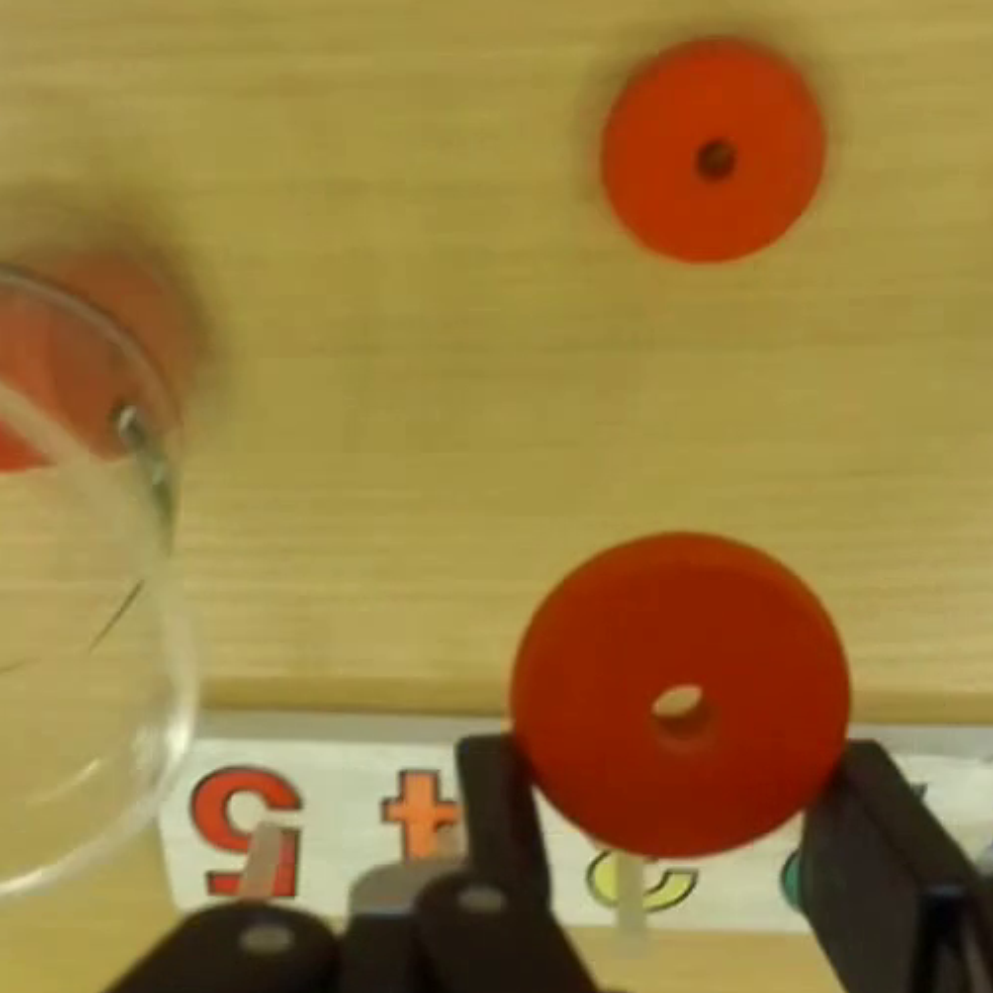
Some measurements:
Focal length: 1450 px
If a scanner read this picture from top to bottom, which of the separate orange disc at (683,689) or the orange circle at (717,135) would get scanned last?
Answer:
The separate orange disc
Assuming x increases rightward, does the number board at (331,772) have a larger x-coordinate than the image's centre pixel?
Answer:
No
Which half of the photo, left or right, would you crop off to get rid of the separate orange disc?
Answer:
Right
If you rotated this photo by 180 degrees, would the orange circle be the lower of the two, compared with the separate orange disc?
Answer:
Yes
